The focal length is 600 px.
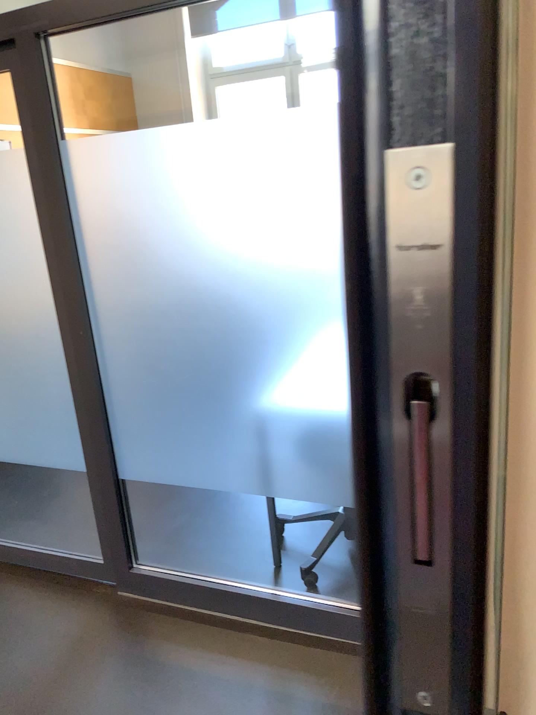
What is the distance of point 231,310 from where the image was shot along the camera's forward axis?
1903 millimetres

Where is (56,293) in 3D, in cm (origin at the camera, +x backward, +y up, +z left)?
(-211, 20, 75)

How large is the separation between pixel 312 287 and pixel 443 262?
4.94 ft

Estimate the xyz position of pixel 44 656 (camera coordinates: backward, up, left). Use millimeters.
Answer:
(-2123, -1094, 792)

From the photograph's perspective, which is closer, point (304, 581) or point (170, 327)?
point (170, 327)

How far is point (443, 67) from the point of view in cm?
26

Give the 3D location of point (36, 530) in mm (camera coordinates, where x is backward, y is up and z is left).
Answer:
(-2891, -879, 1120)

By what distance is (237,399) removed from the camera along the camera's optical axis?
1997 mm

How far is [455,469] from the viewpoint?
0.31m

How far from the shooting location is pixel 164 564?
2.58 meters

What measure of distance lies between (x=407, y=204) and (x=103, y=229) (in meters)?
1.85

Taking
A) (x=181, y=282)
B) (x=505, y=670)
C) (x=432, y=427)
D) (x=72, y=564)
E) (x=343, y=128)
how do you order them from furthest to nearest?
1. (x=72, y=564)
2. (x=181, y=282)
3. (x=505, y=670)
4. (x=432, y=427)
5. (x=343, y=128)

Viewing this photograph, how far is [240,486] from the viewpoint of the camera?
2.07 m

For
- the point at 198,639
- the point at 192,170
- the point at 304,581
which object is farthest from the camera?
the point at 304,581

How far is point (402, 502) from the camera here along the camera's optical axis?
1.03 ft

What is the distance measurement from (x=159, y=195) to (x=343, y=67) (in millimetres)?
1688

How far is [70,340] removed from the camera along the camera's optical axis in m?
2.17

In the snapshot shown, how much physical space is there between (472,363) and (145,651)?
217 centimetres

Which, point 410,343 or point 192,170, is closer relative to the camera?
point 410,343

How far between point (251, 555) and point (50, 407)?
106 centimetres

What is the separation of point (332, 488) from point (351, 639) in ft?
1.81

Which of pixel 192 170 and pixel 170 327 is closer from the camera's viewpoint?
pixel 192 170

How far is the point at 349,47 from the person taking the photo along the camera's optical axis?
0.85ft
